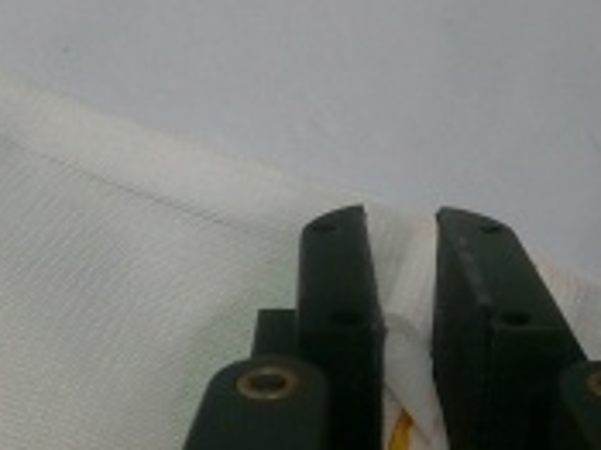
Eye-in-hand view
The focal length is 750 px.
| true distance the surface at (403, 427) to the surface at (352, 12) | 3.3 inches |
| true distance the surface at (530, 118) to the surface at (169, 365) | 3.1 inches |
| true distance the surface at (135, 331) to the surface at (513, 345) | 2.3 inches |
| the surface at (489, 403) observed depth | 2.9 inches |
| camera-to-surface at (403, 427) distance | 3.8 inches |
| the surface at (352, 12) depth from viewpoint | 5.8 inches |
